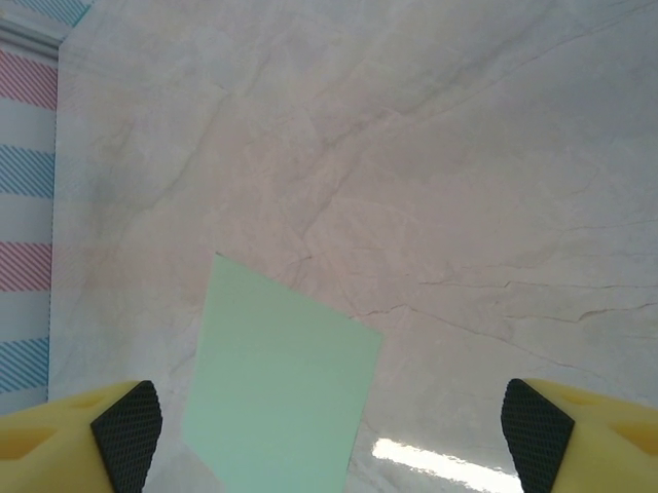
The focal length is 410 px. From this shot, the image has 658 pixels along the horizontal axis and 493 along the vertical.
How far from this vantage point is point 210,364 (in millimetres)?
373

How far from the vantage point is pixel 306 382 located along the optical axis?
0.292m

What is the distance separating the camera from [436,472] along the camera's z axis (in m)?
0.224

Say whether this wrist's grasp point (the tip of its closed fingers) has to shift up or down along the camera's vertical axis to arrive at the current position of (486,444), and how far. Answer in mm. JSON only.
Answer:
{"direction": "down", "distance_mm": 66}

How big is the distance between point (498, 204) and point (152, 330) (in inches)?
15.32

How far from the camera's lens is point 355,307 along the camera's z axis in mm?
267

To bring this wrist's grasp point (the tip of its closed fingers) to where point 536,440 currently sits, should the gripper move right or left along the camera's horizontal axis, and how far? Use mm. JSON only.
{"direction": "right", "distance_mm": 40}

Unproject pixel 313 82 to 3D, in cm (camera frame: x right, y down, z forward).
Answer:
(-0.8, -12.4, 30.1)

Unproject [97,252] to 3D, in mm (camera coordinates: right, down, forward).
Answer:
(-323, 6, 572)

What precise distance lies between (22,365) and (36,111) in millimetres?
465

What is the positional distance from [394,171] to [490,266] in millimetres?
83

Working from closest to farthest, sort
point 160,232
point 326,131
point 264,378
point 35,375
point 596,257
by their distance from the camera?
point 596,257 < point 326,131 < point 264,378 < point 160,232 < point 35,375

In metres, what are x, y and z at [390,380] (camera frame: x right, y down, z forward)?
(0.040, 0.081, 0.246)

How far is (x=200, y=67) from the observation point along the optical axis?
408 millimetres

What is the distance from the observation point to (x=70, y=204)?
65.7 centimetres

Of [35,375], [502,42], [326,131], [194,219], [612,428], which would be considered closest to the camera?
[612,428]

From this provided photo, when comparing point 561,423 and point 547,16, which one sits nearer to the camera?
point 561,423

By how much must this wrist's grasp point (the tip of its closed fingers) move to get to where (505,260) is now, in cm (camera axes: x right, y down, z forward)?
(9.1, -2.9, 11.2)

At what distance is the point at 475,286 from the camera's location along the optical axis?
0.704 ft

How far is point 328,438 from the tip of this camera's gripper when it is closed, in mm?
207

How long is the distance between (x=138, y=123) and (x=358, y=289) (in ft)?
1.276

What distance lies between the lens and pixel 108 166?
556 millimetres

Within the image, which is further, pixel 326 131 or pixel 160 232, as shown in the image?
pixel 160 232

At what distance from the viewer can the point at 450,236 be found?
0.225m

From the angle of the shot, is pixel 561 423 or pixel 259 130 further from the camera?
pixel 259 130

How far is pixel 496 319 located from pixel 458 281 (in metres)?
0.028

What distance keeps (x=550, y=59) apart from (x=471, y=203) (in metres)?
0.078
